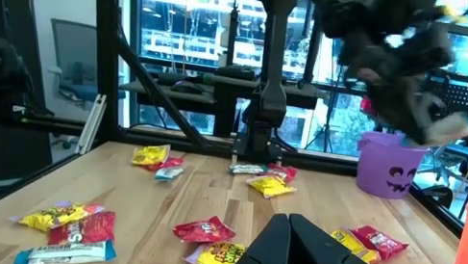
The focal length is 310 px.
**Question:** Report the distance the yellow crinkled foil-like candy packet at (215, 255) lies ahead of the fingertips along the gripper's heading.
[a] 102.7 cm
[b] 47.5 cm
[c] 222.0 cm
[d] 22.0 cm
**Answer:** [d]

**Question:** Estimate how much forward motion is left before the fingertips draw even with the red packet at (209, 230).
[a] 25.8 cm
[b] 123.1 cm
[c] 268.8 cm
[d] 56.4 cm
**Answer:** [a]

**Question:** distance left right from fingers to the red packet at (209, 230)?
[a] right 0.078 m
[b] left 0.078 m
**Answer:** [b]

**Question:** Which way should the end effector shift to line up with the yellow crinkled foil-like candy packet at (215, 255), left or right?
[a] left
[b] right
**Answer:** [a]

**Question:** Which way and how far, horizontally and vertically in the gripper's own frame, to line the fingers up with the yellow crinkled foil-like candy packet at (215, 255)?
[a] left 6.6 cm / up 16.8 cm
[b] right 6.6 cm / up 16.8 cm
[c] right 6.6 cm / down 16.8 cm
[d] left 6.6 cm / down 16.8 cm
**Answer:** [d]

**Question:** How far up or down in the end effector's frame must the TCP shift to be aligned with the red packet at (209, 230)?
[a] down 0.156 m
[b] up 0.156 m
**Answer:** [a]

